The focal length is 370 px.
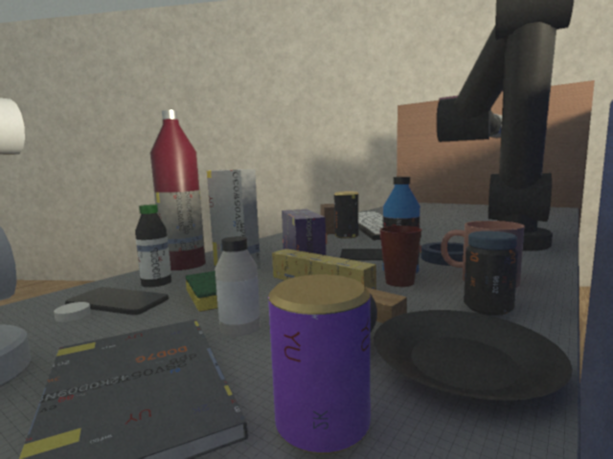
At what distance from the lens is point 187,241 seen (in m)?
0.726

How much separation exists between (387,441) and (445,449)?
0.040 metres

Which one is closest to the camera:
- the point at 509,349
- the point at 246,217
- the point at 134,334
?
the point at 509,349

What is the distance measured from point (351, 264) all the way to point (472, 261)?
0.170 meters

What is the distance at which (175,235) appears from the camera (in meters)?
0.717

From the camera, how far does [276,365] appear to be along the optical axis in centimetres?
26.0

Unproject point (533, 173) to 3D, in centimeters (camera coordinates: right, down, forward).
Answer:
(47.4, -11.7, 76.8)

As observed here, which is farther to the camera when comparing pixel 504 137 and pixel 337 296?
pixel 504 137

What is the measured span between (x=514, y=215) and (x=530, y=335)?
507 millimetres

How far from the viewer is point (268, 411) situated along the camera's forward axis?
0.302 meters

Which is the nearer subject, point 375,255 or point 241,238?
point 241,238

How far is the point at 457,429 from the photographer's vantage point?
275 mm

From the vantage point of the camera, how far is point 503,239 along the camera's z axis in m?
0.452

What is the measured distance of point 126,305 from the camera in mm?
528

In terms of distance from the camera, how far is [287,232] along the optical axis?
78.7cm

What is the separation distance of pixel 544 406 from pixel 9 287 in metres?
0.498

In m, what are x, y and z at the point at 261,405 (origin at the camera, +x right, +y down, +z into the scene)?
(-0.038, 0.149, 0.310)
